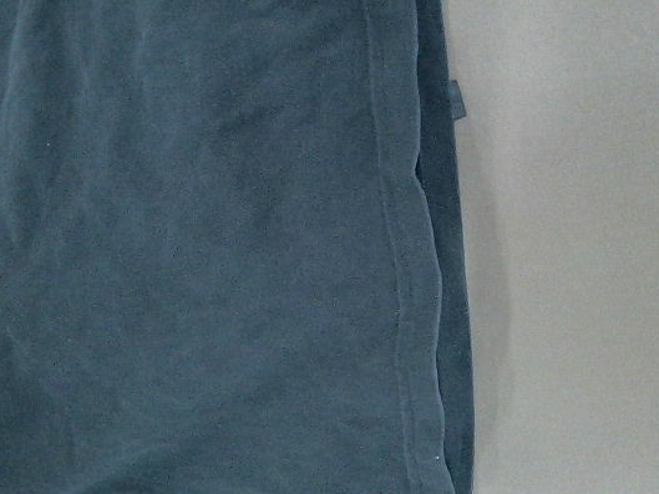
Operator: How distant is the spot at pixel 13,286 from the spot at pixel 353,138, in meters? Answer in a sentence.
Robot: Measured point to point, the spot at pixel 353,138 and the spot at pixel 13,286 are 0.236 m apart.
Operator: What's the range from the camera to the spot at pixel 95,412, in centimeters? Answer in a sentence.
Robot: The z-distance from the camera to the spot at pixel 95,412 is 33.4 cm.
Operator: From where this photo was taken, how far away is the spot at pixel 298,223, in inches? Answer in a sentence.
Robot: The spot at pixel 298,223 is at a depth of 10.7 in.
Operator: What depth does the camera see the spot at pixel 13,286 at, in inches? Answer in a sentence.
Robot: The distance from the camera to the spot at pixel 13,286 is 13.8 in.
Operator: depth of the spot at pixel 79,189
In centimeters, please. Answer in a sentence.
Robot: The depth of the spot at pixel 79,189 is 32.0 cm.
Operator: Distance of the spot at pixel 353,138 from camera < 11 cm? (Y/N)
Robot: N.
